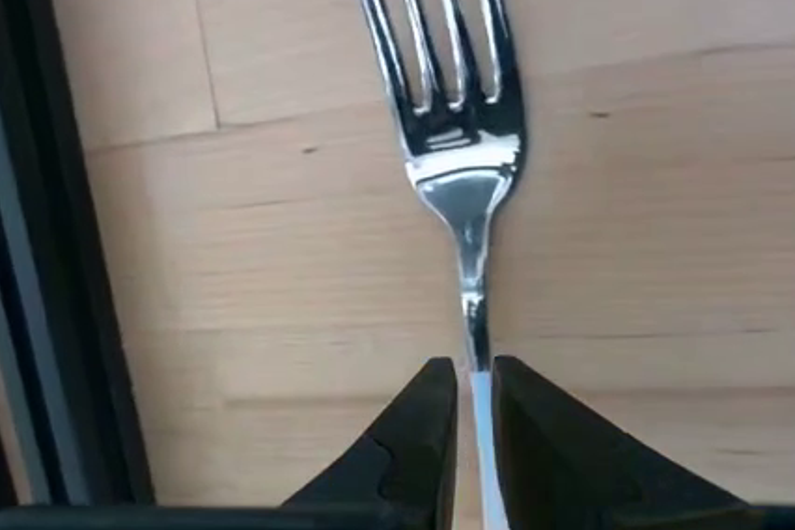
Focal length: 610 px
- forward TCP travel left to the orange-handled silver fork located at [450, 116]: 2.2cm
- horizontal and vertical fingertip correction for the orange-handled silver fork located at [450, 116]: left by 0.2cm and up by 4.5cm
